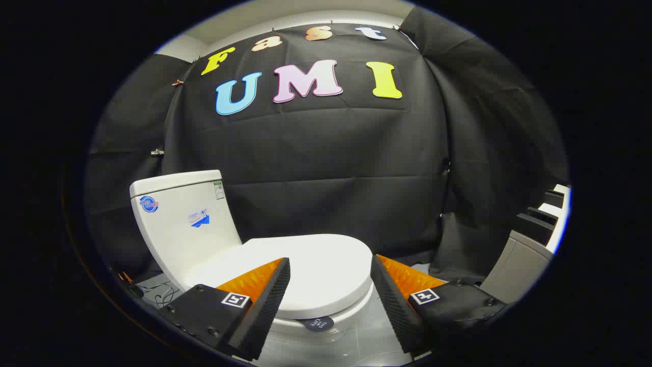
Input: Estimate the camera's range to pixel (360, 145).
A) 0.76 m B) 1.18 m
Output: A
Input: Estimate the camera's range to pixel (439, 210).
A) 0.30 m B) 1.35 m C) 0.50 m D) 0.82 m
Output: D
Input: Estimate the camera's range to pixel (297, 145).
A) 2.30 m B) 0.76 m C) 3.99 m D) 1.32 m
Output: B
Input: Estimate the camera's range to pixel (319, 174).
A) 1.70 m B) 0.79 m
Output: B
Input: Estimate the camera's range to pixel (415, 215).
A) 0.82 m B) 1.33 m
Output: A
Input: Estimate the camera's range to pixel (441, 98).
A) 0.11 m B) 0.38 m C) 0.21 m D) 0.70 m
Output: D
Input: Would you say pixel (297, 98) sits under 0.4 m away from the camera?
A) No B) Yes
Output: A
